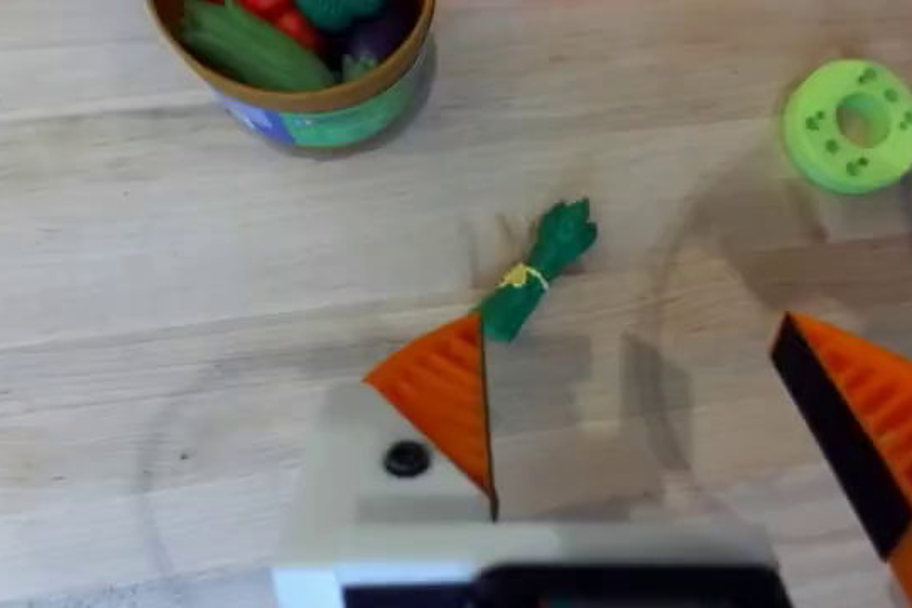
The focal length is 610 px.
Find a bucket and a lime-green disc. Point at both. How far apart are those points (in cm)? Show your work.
Bucket: at (328, 119), depth: about 31.5 cm
Lime-green disc: at (853, 115), depth: about 41.4 cm
Gap across the image: about 32.9 cm
Depth gap = 41.4 - 31.5 = 9.9 cm
Distance = sqrt(gap across the image^2 + depth gap^2) = sqrt(32.9^2 + 9.9^2) = 34.4 cm
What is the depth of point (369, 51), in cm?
32.6
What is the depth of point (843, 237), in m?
0.41
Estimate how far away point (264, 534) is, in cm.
34.9
